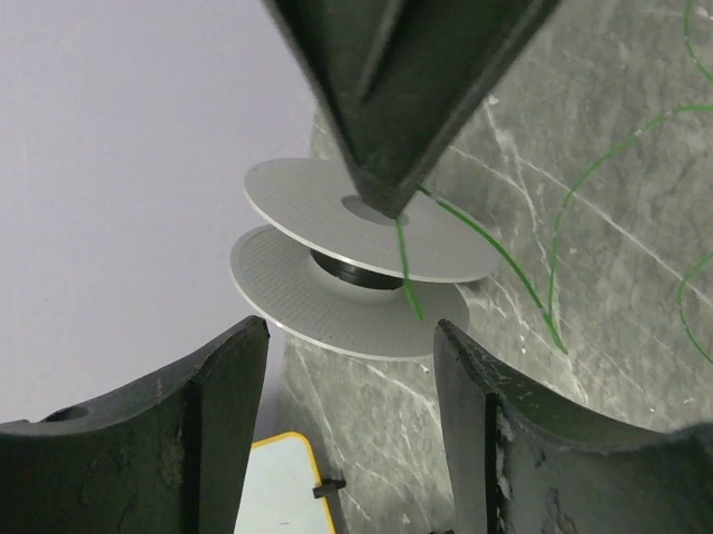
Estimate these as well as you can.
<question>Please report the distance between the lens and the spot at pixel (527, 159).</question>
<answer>Measured from the camera, the spot at pixel (527, 159) is 37.7 centimeters away.</answer>
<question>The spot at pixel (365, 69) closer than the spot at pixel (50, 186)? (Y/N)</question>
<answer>Y</answer>
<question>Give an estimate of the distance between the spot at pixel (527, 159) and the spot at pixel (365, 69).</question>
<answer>In the real scene, the spot at pixel (527, 159) and the spot at pixel (365, 69) are separated by 30.5 centimeters, point to point.</answer>
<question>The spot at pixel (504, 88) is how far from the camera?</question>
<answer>The distance from the camera to the spot at pixel (504, 88) is 38.8 centimeters.</answer>
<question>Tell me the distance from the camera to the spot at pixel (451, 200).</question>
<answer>Relative to the camera, the spot at pixel (451, 200) sits at a depth of 43.9 centimeters.</answer>
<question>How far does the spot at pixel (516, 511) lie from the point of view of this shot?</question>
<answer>The camera depth at the spot at pixel (516, 511) is 6.7 centimeters.</answer>
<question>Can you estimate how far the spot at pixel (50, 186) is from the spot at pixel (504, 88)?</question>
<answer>A straight line from the spot at pixel (504, 88) to the spot at pixel (50, 186) would be 42.3 centimeters long.</answer>
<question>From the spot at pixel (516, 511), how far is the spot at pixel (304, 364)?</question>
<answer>The Euclidean distance from the spot at pixel (516, 511) to the spot at pixel (304, 364) measures 60.4 centimeters.</answer>
